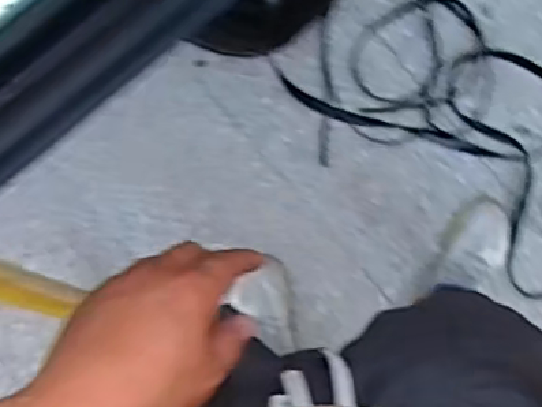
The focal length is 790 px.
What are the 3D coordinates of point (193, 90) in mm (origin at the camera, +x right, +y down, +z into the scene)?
(-132, -196, 1403)

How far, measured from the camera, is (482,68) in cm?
139.0

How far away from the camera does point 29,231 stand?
1.45 metres

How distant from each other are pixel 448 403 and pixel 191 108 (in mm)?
907

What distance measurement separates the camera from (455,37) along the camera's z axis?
139.8 cm

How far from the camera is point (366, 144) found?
55.50 inches

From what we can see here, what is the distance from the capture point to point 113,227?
4.790 ft

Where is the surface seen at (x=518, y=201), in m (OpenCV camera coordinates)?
(0.451, -0.004, 1.395)

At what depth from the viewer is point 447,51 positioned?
139.7 centimetres

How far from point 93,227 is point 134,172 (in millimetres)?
125

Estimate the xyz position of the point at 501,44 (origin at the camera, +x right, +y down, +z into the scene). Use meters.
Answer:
(0.427, -0.294, 1.422)

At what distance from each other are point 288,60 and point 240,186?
0.24m

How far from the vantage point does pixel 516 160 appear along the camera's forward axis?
1.41 m

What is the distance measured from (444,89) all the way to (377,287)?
0.38 meters

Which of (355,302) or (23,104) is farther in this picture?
(355,302)

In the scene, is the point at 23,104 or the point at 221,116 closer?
the point at 23,104

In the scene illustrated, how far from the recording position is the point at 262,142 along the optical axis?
4.652 feet

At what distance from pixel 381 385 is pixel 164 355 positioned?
0.26 m

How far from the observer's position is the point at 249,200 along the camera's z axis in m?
1.43

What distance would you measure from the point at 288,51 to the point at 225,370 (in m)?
0.99

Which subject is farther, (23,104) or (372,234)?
(372,234)
